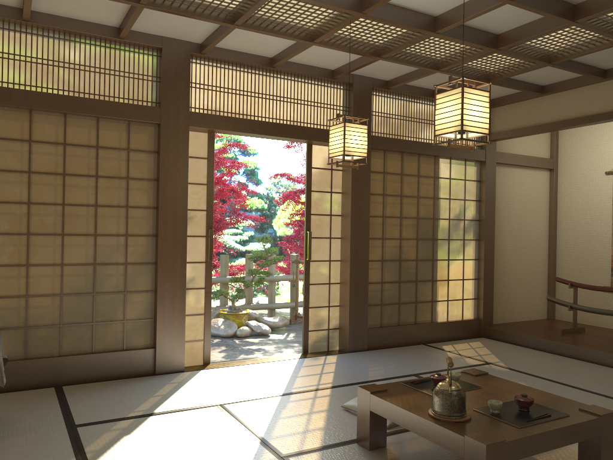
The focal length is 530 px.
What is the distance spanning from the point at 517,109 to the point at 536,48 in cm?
164

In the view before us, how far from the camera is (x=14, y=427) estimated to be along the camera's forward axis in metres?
3.39

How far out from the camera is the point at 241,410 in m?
3.79

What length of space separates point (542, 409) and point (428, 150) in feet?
12.7

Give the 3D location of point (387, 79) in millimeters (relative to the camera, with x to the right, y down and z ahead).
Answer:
(893, -1670, 5887)

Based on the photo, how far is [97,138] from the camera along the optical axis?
451cm

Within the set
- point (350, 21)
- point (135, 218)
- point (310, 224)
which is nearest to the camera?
point (350, 21)

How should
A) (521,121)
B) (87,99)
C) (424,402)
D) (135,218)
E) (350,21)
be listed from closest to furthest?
(424,402), (350,21), (87,99), (135,218), (521,121)

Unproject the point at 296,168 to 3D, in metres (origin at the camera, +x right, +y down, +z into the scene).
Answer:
(-0.24, -1.41, 12.23)

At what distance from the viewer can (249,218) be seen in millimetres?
8496

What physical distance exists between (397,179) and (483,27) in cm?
205

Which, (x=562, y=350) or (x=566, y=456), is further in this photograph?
(x=562, y=350)

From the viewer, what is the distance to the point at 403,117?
6.16 metres

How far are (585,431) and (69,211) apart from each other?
13.1 ft

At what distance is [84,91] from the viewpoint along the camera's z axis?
4465 mm

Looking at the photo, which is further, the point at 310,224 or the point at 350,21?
the point at 310,224

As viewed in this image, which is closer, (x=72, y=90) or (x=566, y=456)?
(x=566, y=456)

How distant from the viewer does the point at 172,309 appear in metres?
4.76

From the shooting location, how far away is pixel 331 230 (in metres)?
5.81

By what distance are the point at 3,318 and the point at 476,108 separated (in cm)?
382

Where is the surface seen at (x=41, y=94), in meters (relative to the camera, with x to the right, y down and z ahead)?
(-2.11, -1.08, 4.23)

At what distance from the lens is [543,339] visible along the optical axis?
19.6 ft

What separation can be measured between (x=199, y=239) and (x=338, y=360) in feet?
6.01
